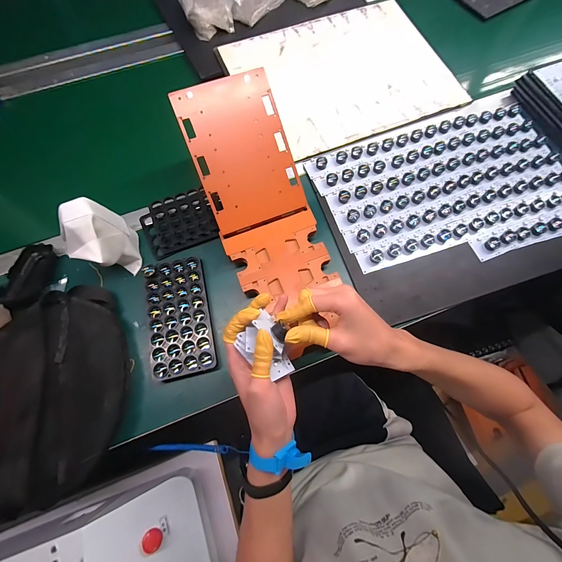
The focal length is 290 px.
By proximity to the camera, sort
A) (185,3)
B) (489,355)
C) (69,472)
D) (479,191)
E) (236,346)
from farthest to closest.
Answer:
(489,355) → (185,3) → (479,191) → (69,472) → (236,346)

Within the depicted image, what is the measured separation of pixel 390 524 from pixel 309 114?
2.306 feet

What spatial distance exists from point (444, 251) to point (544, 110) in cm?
40.7

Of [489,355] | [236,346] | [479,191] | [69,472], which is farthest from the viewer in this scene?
[489,355]

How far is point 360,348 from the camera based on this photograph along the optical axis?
306mm

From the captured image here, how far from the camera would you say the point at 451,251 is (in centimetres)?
52.3

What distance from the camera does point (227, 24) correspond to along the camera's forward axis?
0.680 m

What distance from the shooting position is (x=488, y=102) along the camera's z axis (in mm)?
681

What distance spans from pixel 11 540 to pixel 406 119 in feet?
3.584

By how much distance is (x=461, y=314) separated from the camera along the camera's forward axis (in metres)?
0.989

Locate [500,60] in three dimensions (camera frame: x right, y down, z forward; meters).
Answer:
(0.899, -0.909, 1.148)

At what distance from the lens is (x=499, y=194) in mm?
542

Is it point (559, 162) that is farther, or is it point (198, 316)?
point (559, 162)

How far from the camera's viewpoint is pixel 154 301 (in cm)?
48.5

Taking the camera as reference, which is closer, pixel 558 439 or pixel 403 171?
pixel 558 439

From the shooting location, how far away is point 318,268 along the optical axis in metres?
0.484

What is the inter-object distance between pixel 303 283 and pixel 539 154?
567 millimetres

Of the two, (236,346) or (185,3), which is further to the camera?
(185,3)

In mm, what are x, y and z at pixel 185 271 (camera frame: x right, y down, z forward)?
(-166, -17, 499)

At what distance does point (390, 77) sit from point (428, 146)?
21.1 centimetres

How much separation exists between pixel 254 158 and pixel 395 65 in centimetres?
46.0

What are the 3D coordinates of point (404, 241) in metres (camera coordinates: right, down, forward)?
(0.227, -0.074, 0.524)

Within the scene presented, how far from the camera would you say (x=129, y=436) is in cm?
43.4
